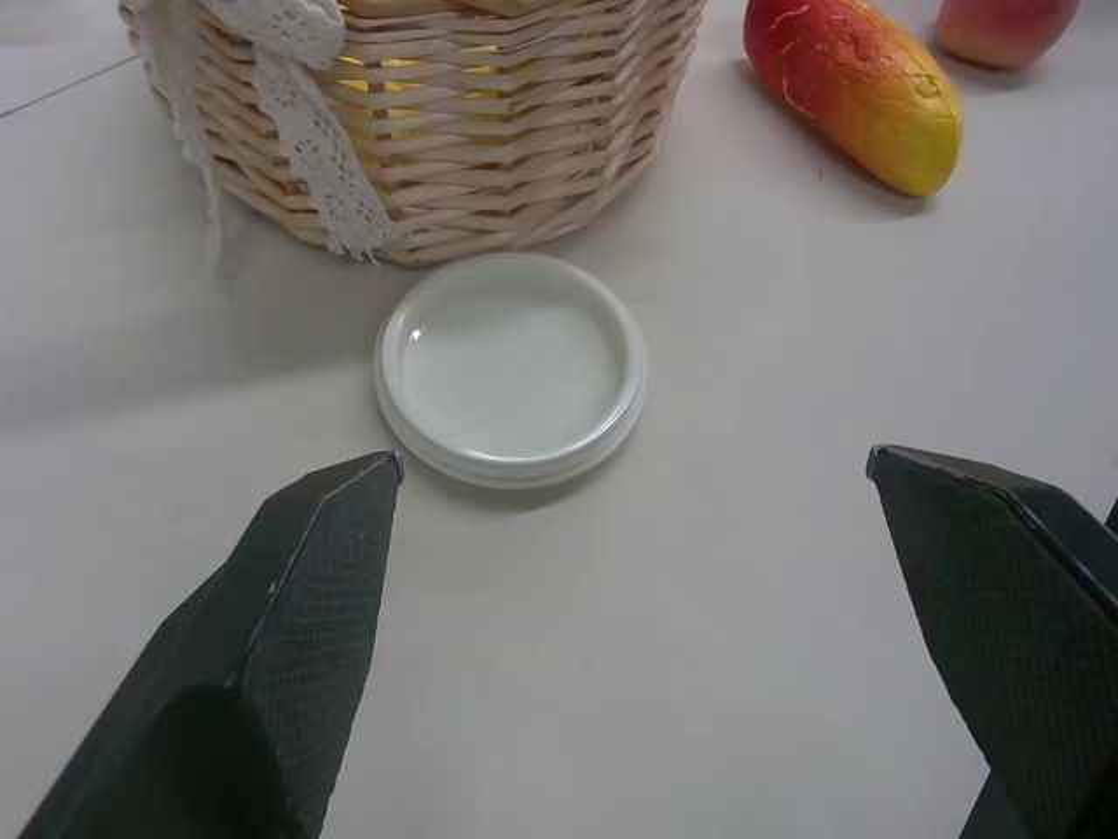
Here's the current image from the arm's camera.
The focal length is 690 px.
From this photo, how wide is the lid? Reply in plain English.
Around 8.4 cm, I'd say.
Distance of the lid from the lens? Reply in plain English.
21.9 cm from the camera.
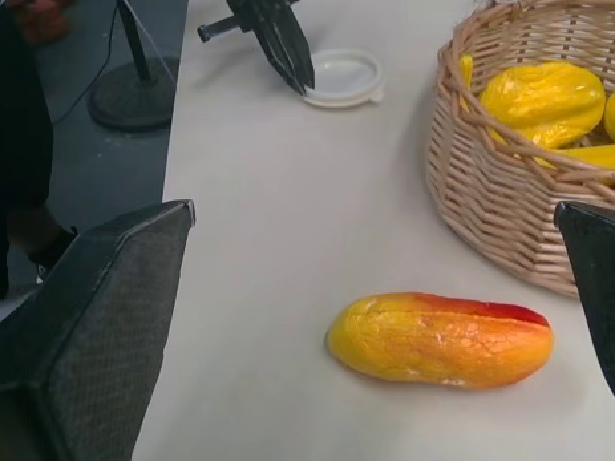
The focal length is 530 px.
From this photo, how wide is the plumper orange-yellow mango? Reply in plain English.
Around 4.1 cm, I'd say.
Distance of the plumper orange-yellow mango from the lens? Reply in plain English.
25.0 cm from the camera.
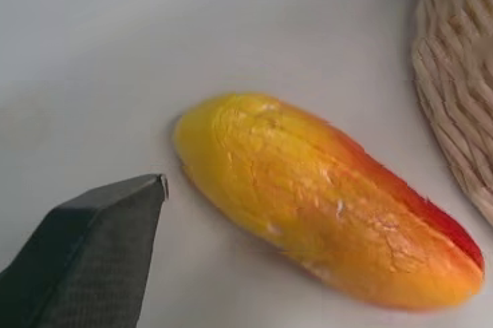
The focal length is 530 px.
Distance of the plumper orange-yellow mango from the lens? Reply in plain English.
15.7 cm from the camera.
